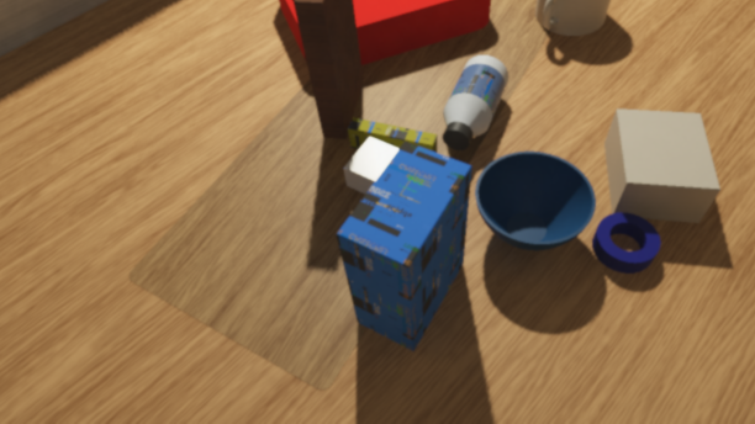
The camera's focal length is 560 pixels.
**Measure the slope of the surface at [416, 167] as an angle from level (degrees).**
About 0°

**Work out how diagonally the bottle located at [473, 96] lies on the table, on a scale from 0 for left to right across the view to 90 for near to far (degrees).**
About 67°

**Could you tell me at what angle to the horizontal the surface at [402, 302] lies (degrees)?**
About 90°

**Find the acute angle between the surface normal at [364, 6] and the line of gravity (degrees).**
About 0°

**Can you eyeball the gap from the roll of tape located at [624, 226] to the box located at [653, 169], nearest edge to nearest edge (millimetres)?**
About 8 mm

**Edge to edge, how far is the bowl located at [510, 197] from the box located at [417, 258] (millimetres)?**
About 21 mm

